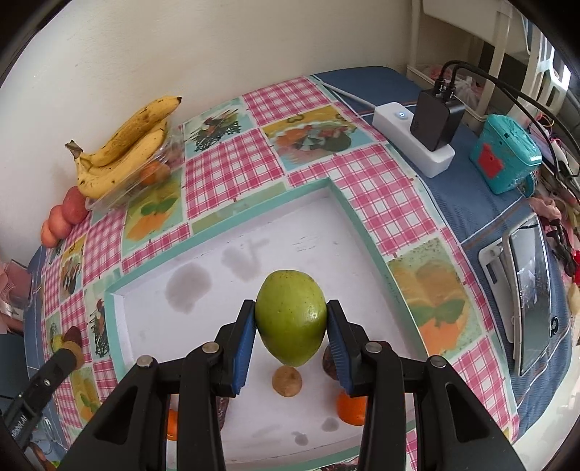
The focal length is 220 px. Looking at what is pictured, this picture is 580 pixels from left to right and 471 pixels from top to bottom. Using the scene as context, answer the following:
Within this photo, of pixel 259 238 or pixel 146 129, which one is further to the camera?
pixel 146 129

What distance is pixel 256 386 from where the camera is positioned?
0.561 feet

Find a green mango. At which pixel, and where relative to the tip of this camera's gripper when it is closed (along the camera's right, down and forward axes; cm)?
(291, 317), offset (0.0, -0.3, -2.4)

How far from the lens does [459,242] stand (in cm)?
18.6

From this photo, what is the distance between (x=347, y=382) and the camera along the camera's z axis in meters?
0.07

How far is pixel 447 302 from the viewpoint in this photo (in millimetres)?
169

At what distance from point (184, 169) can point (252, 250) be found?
0.18m

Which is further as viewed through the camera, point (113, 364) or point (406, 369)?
point (113, 364)

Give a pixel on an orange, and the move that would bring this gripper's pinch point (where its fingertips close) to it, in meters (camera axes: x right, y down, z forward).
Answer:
[351,409], offset (0.044, 0.081, -0.002)

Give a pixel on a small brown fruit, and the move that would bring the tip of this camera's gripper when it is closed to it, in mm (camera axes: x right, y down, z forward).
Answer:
(286, 381), offset (-3, 67, 22)

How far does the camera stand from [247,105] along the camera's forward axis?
0.32 meters

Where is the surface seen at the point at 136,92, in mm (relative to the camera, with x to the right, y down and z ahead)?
(-274, -281, 253)

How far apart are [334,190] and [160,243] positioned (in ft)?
0.69

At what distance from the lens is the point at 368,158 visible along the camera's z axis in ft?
0.75

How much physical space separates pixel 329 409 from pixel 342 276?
0.399 feet

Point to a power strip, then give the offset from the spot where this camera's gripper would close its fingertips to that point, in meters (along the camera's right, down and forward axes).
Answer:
[413,143], offset (0.146, -0.161, 0.083)

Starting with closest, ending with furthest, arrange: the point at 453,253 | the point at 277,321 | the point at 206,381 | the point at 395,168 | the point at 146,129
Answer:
the point at 206,381 < the point at 277,321 < the point at 453,253 < the point at 395,168 < the point at 146,129

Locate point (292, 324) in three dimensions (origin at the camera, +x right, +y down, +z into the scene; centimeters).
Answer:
(0.2, 3.7, 10.4)

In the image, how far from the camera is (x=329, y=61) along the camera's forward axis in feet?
1.06

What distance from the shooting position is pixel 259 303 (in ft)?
0.38

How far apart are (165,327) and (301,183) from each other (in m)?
0.22
